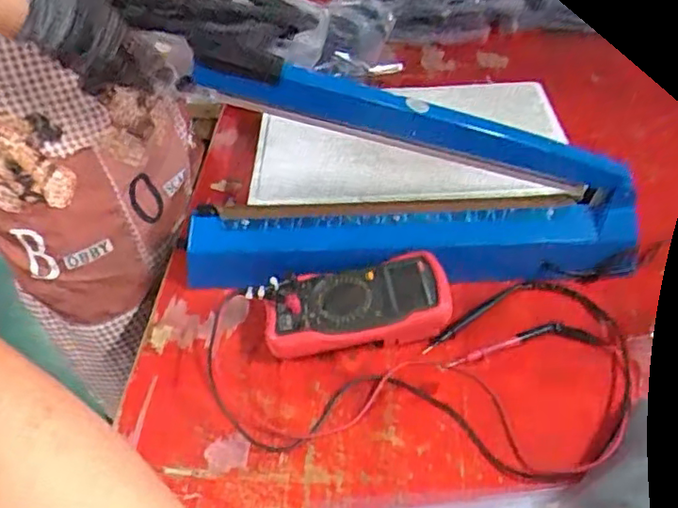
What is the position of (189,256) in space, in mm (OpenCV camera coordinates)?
(-175, 3, 721)

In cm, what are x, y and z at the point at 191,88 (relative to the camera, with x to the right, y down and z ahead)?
(-15.8, -17.7, 65.8)

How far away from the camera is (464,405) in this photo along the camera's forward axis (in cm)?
60.6

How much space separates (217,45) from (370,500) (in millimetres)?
493

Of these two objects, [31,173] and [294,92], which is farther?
[31,173]

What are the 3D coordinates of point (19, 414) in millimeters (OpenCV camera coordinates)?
(-142, 71, 272)

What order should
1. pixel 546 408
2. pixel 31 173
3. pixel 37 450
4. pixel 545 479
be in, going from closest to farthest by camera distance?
pixel 37 450 < pixel 545 479 < pixel 546 408 < pixel 31 173

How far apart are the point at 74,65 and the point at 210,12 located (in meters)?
0.15

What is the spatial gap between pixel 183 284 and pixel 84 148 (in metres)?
0.19

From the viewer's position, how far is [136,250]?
76.4 cm

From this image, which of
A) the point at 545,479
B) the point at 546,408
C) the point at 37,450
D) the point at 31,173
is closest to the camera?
the point at 37,450

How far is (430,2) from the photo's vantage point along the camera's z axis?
4.052 ft

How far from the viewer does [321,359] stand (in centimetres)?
64.9

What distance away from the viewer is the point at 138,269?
0.77m

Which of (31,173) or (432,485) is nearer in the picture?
(432,485)

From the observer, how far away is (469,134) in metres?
0.65

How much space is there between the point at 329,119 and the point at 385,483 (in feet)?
1.16

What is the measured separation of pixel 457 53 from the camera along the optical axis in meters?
1.25

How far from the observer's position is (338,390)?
0.62 m

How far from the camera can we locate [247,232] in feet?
2.31

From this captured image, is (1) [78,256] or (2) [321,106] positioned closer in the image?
(2) [321,106]

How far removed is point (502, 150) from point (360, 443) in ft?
1.12

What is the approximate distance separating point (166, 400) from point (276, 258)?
0.645ft
